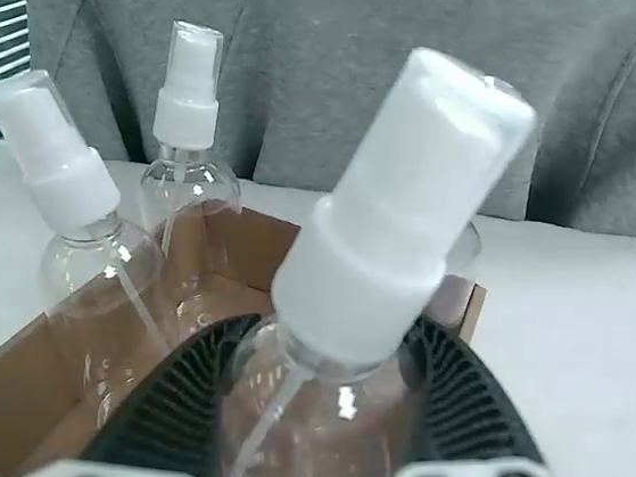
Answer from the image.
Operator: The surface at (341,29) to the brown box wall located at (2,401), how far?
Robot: around 22.7 cm
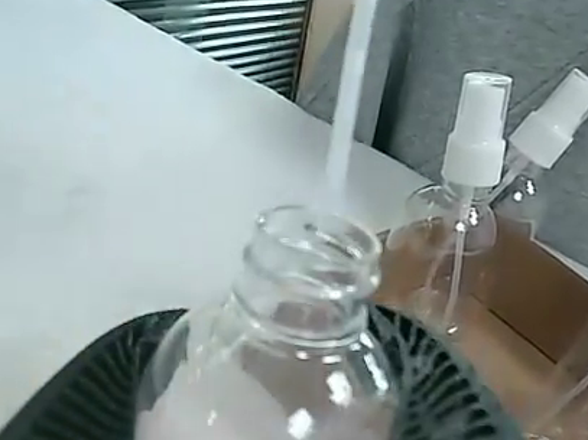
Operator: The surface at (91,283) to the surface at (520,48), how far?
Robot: around 29.9 cm
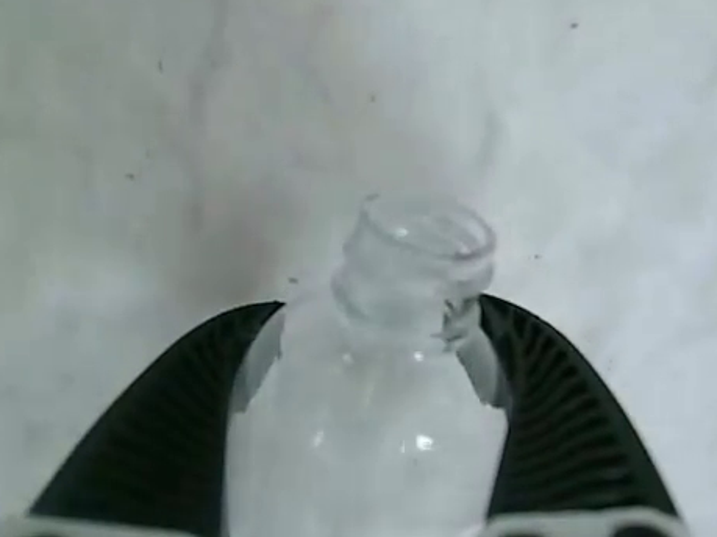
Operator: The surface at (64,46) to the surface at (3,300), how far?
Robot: around 5.1 cm
